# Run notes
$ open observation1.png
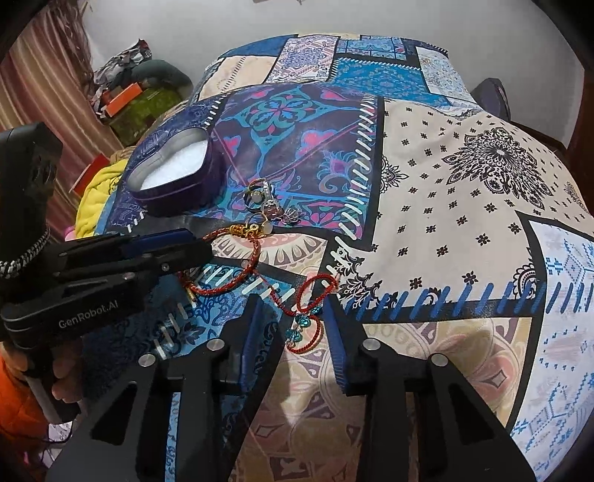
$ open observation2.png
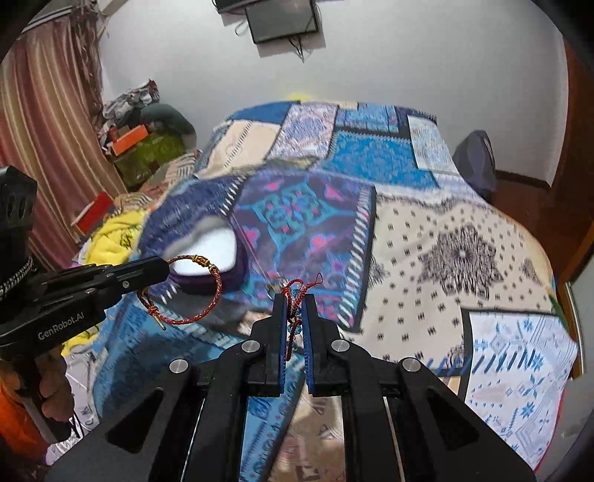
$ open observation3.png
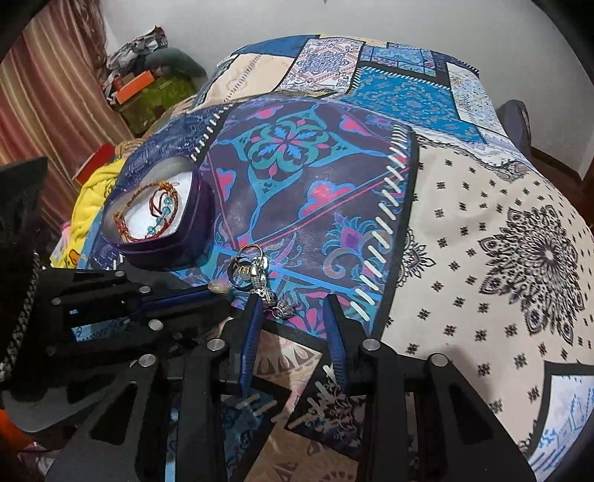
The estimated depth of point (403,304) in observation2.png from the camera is 19.0 cm.
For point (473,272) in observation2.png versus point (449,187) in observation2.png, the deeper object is point (449,187) in observation2.png.
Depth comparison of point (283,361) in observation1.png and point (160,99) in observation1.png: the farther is point (160,99) in observation1.png.
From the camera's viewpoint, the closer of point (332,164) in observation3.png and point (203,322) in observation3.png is point (203,322) in observation3.png.
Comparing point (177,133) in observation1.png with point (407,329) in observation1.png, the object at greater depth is point (177,133) in observation1.png.
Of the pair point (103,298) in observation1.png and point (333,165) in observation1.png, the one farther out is point (333,165) in observation1.png.
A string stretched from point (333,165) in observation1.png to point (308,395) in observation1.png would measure 16.8 cm.
